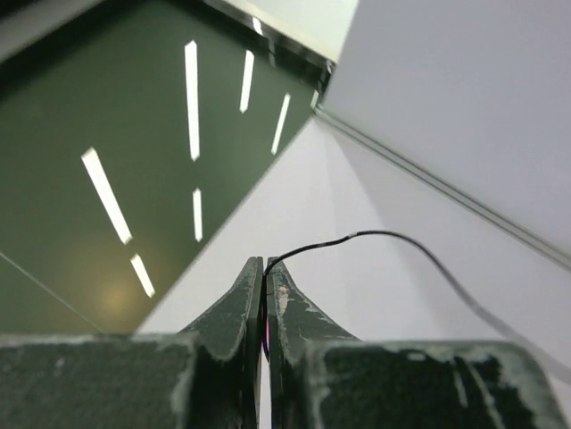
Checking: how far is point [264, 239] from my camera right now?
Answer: 98.2 centimeters
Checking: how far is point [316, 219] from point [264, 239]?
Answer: 15.1 centimeters
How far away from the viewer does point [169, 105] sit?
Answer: 112.2 centimeters
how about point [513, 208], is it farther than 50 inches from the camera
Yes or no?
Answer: no
